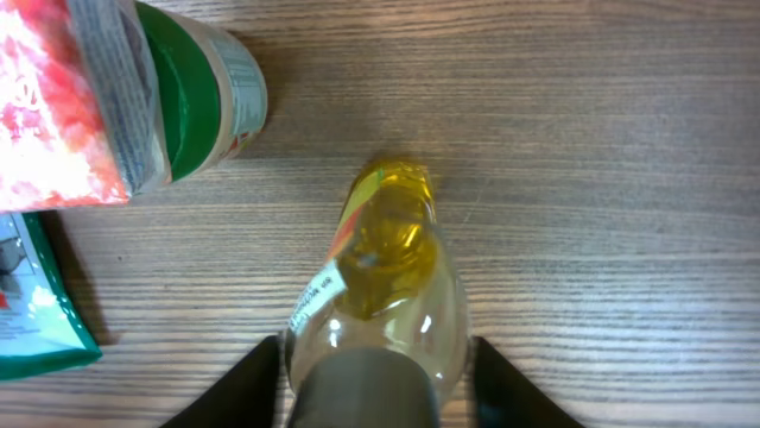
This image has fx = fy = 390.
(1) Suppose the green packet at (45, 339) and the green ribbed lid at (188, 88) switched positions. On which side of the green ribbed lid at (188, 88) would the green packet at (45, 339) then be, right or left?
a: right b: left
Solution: a
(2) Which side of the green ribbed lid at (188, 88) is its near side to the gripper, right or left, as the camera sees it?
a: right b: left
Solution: a
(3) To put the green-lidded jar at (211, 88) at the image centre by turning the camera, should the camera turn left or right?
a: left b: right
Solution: a
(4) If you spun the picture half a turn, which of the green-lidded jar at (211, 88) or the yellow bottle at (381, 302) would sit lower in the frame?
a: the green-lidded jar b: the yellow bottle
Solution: a
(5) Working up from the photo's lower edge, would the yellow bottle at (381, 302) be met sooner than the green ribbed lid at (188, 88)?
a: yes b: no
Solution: a
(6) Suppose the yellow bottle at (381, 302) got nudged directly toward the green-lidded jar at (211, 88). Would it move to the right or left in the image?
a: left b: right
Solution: a
